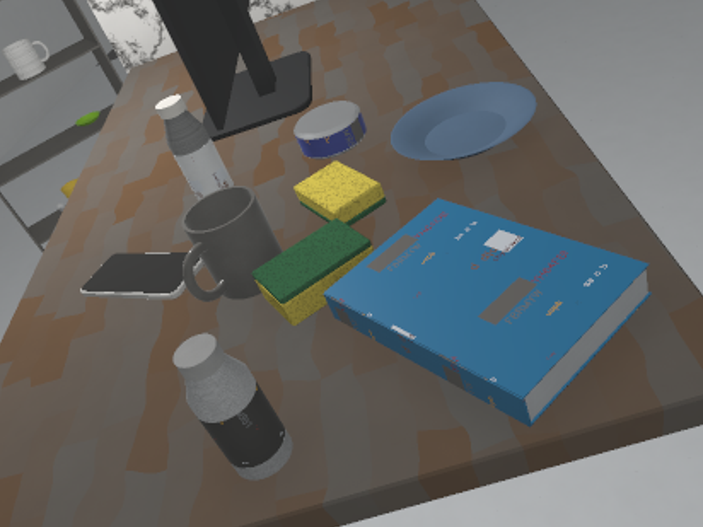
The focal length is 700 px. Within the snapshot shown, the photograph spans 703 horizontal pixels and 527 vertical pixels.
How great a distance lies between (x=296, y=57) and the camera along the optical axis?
1136 millimetres

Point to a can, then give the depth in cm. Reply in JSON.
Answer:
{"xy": [330, 130], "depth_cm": 82.6}

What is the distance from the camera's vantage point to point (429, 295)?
1.790 ft

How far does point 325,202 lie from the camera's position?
721 millimetres

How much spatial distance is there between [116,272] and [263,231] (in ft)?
0.722

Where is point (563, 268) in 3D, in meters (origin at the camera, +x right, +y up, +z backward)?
(0.159, -0.004, -0.519)

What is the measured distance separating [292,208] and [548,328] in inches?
14.96

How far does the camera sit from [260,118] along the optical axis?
987 mm

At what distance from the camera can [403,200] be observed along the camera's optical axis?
0.722 m

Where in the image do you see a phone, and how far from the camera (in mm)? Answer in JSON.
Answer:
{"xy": [140, 277], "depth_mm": 758}

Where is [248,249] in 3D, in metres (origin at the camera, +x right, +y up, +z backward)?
(-0.095, 0.012, -0.649)

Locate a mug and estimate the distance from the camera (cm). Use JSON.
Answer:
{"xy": [227, 243], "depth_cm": 63.9}

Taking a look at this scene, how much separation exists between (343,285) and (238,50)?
55.2cm

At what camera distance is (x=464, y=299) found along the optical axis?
1.735 ft

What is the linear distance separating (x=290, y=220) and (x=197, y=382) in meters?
0.339

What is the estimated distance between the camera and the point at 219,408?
0.452m

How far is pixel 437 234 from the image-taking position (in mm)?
605

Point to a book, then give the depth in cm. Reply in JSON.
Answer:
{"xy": [490, 304], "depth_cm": 51.5}
